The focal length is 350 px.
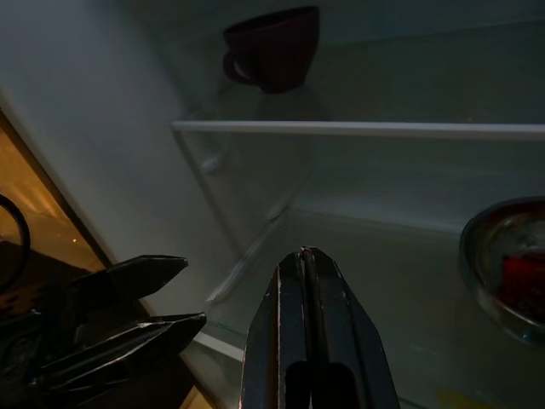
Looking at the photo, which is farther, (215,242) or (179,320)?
(215,242)

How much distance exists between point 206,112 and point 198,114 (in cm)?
1.2

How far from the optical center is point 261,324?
77 millimetres

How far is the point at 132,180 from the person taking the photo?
0.340 meters

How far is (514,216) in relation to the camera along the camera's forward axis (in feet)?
1.139

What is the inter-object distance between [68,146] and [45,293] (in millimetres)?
146

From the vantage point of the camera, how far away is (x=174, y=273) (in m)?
0.225

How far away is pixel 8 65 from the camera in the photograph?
23.9 cm

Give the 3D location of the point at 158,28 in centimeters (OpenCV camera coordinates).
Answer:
(-10.8, -16.3, 32.5)

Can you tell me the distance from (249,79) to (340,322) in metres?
0.308

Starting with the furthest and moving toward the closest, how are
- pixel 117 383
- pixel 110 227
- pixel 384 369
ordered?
1. pixel 110 227
2. pixel 117 383
3. pixel 384 369

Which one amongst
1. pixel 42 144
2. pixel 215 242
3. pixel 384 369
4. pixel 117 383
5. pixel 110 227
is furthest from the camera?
pixel 215 242

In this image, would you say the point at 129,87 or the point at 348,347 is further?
the point at 129,87

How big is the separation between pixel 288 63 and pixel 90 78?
0.576 feet

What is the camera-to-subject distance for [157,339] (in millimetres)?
149

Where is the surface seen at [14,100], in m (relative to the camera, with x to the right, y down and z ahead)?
(-0.185, -0.072, 0.246)

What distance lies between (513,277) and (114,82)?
423 millimetres

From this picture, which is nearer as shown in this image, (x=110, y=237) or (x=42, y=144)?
(x=42, y=144)

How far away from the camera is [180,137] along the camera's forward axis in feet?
1.233

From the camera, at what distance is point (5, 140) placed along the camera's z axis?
261 millimetres

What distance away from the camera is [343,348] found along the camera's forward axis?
68mm

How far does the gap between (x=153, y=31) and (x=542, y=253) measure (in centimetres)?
43.5

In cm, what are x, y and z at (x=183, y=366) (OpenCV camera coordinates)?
(-13.0, 24.3, 49.9)
